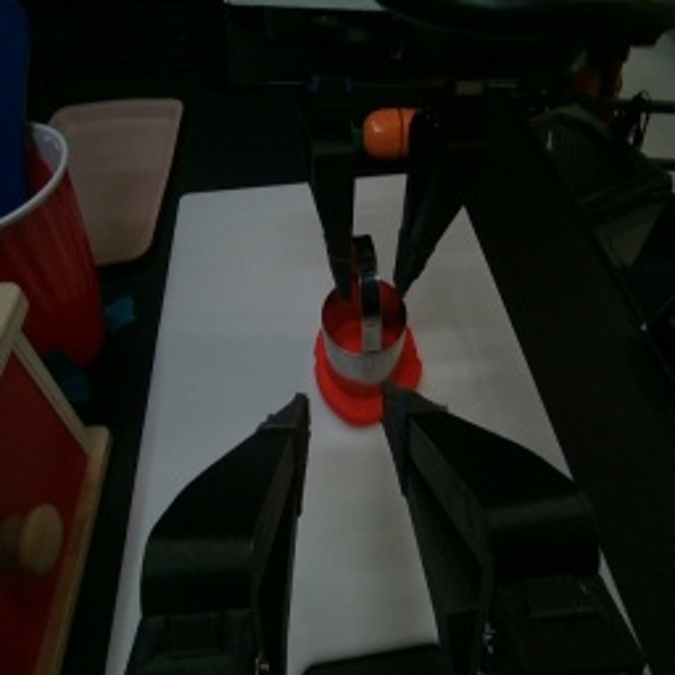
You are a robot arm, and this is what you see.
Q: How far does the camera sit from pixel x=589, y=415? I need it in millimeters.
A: The depth is 280 millimeters.
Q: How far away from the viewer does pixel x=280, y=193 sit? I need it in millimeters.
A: Around 400 millimeters.
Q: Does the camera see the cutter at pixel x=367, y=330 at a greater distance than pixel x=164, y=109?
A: no
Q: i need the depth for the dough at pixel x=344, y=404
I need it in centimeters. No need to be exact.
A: Roughly 27 centimeters.
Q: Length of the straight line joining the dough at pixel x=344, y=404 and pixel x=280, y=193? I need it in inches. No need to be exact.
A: Estimated: 8 inches.
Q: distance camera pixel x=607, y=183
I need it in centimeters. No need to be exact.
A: It's 69 centimeters away.
